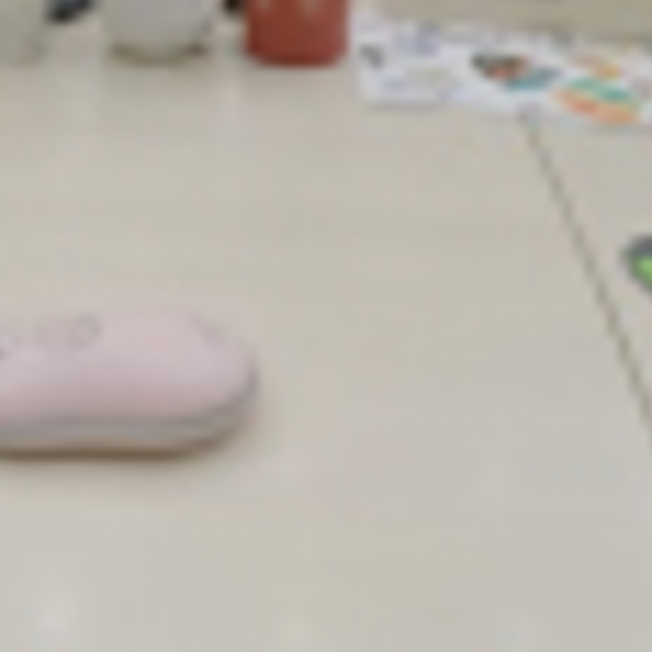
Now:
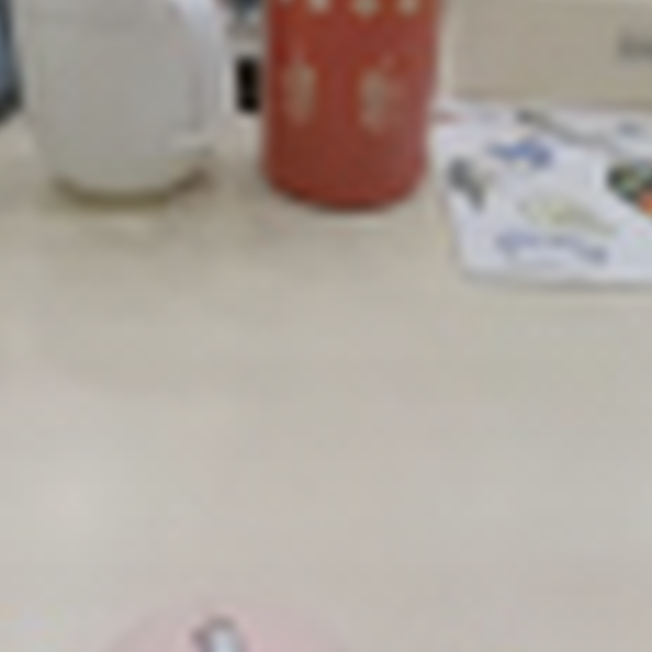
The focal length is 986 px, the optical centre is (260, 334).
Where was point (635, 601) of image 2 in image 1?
[422, 236]
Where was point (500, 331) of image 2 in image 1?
[374, 126]
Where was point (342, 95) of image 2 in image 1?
out of view
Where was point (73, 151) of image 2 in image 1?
[125, 24]
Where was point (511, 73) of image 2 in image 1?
out of view
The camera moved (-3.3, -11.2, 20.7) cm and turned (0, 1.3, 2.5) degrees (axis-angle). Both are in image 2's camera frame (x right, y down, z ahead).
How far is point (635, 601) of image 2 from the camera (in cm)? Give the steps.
Match in image 1: (422, 236)
Lens distortion: too large to triangulate
Depth by eye ≈ 22.5 cm
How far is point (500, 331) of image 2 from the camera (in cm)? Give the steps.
Match in image 1: (374, 126)
Lens distortion: small
Without the rotation = (374, 126) rotated by (0, -1.3, -2.5) degrees = (342, 122)
Shift in y = 122 − 331 = -209 px
Pixels from centre = 122 − 334 = -212 px
Depth = (focal length × move down − pixels from centre × move ahead) / shift = (986 × (-11.2) − (-212) × 20.7) / (-209) = (-11043.2 − (-4388.4)) / (-209) = -6654.8 / (-209) = 31.8 cm
